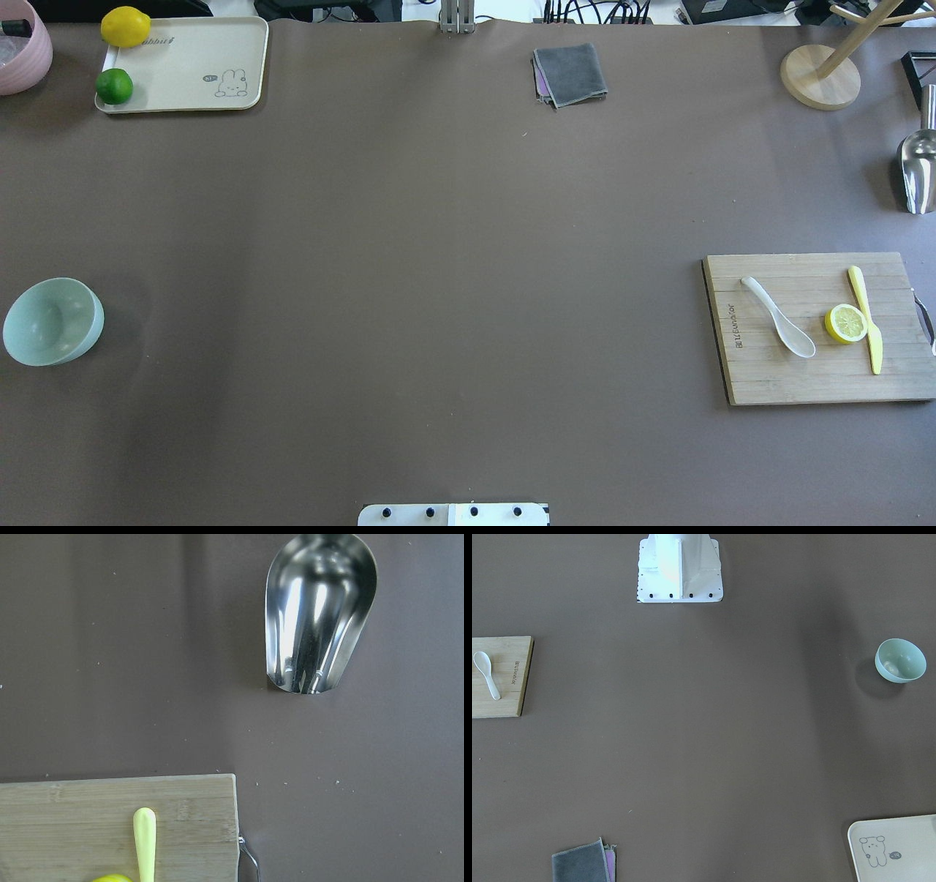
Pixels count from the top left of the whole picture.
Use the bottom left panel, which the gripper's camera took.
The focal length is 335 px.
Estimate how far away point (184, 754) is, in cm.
35.1
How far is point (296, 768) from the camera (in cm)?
34.1
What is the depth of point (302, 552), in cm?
30.1
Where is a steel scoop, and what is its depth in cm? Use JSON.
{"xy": [321, 614], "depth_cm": 31.5}
